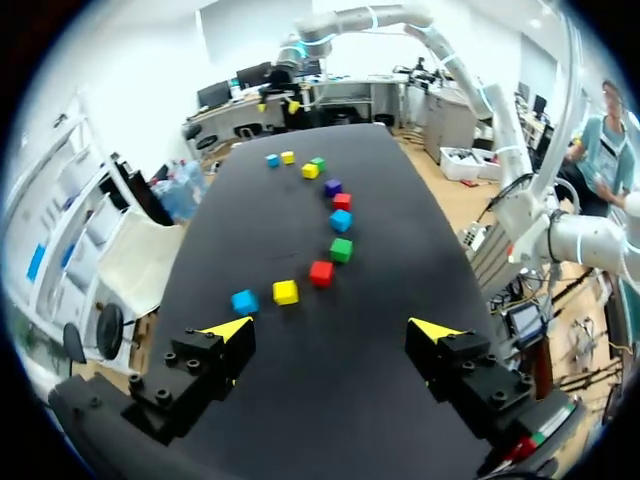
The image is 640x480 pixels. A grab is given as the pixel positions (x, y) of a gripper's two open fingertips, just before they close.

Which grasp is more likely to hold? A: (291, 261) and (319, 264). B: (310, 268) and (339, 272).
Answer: B

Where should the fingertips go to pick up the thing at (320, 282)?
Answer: [[308, 274], [338, 278]]

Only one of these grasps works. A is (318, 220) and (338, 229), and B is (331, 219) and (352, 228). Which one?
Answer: B

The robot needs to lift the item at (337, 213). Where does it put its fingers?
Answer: [[325, 227], [356, 220]]

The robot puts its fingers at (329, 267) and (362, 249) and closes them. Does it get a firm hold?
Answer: No

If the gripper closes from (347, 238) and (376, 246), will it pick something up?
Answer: No

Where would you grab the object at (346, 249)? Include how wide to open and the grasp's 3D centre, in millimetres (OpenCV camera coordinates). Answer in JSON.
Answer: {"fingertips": [[328, 250], [356, 256]], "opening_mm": 54, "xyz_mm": [24, 17, 398]}

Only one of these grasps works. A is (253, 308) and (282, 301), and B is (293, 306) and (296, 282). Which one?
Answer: B

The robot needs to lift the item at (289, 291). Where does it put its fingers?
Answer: [[273, 298], [303, 291]]

